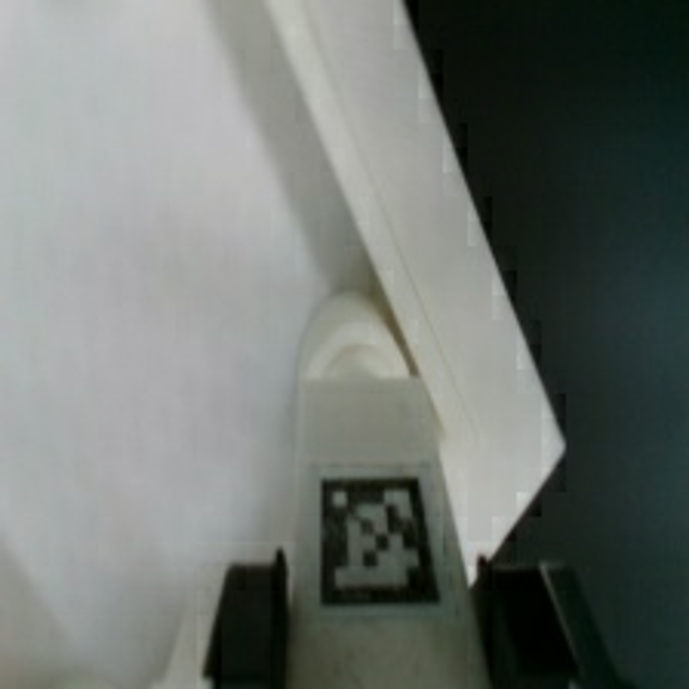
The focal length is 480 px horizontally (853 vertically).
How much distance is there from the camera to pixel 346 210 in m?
0.151

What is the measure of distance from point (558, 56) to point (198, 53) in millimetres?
111

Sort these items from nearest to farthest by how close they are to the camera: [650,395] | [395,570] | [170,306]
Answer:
[395,570] < [170,306] < [650,395]

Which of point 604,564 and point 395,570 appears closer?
point 395,570

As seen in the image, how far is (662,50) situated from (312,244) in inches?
4.76

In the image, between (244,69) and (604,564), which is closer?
(244,69)

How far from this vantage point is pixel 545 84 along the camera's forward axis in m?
0.156

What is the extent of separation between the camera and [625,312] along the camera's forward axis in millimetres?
171

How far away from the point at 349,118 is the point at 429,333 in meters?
0.039

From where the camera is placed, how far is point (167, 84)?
140 mm

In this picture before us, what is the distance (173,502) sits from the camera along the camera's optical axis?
156 mm

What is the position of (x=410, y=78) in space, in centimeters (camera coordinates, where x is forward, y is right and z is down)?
(12.4, 1.6, -3.7)

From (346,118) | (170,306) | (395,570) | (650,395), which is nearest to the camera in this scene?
(395,570)

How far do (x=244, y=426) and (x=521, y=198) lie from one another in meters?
0.100

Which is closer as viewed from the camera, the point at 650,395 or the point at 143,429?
the point at 143,429

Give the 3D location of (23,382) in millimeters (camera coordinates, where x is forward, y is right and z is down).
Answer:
(146, -98, 7)

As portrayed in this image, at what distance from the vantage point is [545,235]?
0.163 m

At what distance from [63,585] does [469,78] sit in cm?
15.7

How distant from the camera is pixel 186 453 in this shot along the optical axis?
0.507 feet

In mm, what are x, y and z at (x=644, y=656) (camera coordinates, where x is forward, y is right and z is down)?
(191, 116, 70)

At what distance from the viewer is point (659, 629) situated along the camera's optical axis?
0.625 ft

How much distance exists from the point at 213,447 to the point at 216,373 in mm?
14

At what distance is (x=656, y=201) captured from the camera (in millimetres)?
167
